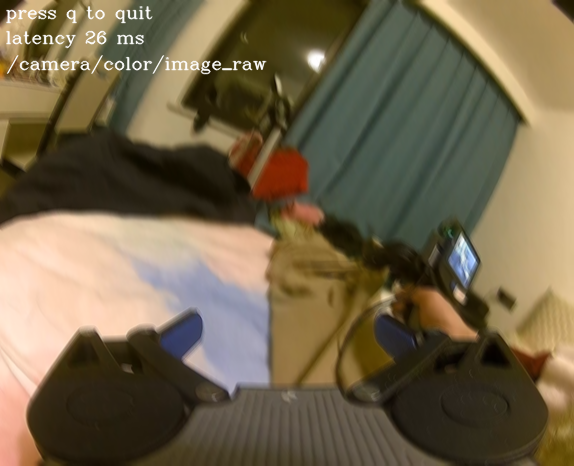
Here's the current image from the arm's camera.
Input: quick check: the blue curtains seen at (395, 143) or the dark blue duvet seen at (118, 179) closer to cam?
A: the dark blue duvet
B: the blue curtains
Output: A
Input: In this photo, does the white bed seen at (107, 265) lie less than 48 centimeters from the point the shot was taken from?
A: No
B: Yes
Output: B
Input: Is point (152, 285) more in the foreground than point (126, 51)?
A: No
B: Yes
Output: B
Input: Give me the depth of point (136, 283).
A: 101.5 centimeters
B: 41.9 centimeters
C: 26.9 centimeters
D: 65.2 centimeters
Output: C
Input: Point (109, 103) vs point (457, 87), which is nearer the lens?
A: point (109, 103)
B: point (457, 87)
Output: A
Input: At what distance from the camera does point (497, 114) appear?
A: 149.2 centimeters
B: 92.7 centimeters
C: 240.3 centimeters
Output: A
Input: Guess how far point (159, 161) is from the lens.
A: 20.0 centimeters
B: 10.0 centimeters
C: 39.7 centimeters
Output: C
